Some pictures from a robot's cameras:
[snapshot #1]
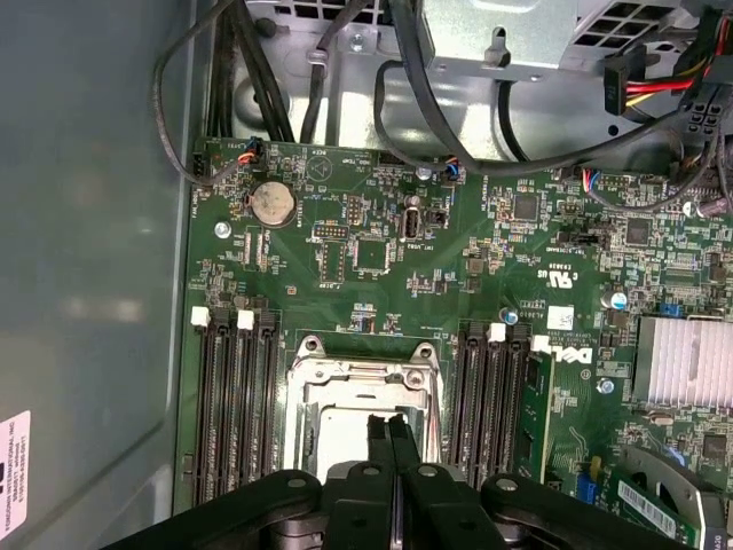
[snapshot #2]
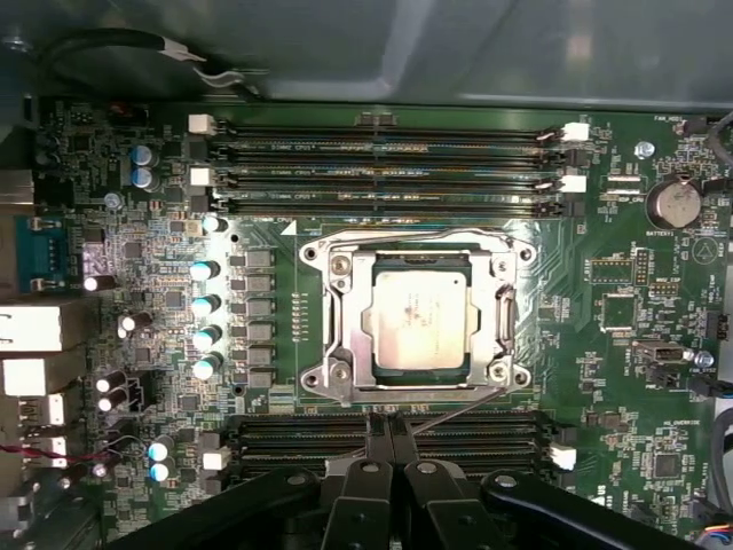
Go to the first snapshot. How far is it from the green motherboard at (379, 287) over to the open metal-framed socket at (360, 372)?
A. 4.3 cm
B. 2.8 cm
A.
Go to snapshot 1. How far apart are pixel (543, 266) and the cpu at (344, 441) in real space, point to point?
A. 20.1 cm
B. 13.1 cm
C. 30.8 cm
B.
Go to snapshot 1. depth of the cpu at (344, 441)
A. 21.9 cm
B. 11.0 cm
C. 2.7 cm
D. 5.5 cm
A.
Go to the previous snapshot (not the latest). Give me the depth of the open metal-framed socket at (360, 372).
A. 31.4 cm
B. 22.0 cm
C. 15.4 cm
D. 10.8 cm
B.
